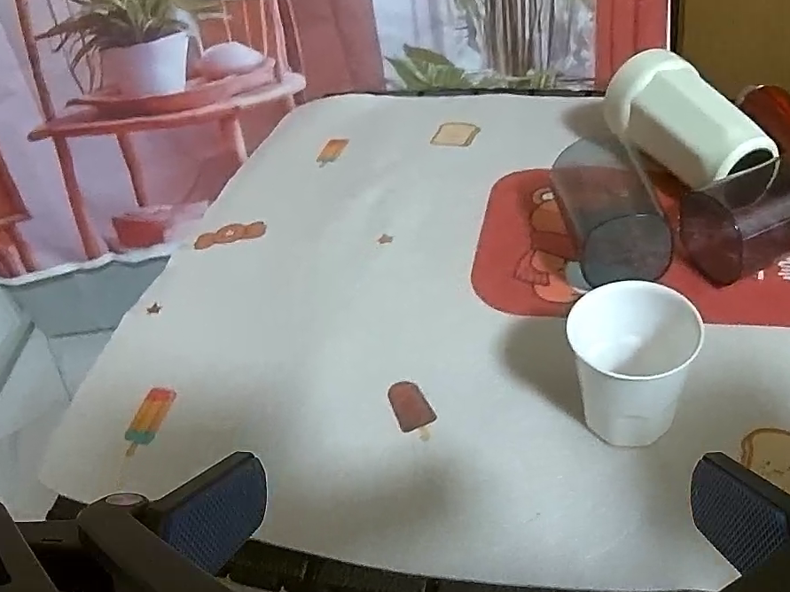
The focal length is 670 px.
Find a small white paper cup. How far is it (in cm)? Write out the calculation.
Pixel: (637, 335)
Endpoints: (624, 281), (658, 439)
Size in the image = sqrt((658 - 624)^2 + (439 - 281)^2) = 162 px
Real size: about 8.1 cm
Distance = focal length * real size / size in the image = 670 * 8.1 / 162 = 33.5 cm
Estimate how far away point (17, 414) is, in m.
1.013
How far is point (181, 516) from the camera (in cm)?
9.9
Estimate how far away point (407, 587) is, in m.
0.280
